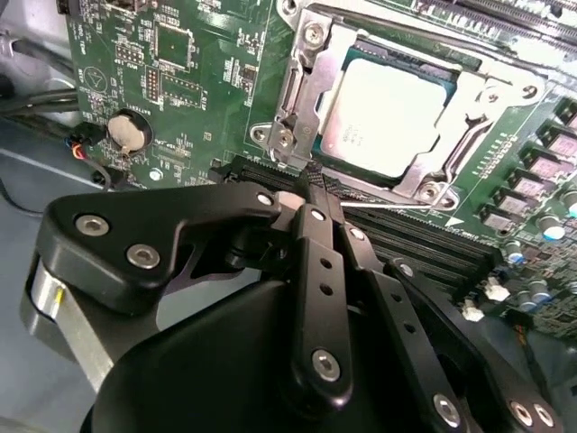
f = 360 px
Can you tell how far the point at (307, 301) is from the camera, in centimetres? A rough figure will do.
7 centimetres

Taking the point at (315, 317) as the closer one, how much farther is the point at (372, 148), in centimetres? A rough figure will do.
8 centimetres

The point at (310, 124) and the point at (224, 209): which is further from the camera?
the point at (310, 124)

